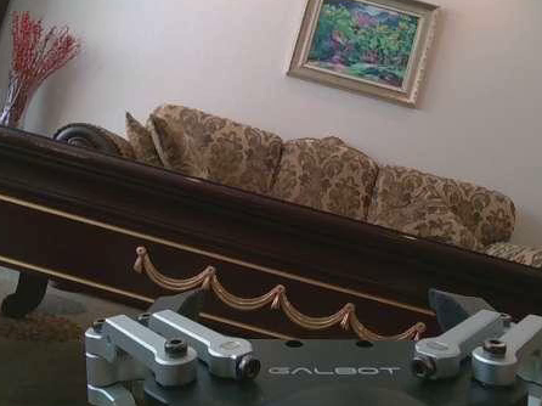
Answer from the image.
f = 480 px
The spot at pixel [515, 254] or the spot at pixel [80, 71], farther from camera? the spot at pixel [80, 71]
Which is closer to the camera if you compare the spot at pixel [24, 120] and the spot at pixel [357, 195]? the spot at pixel [357, 195]
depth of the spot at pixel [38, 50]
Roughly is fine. 2.8 m
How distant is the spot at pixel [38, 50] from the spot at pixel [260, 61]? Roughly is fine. 1.3 m
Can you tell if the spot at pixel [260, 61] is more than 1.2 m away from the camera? yes
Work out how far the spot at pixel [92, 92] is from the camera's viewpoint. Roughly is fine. 2.9 m
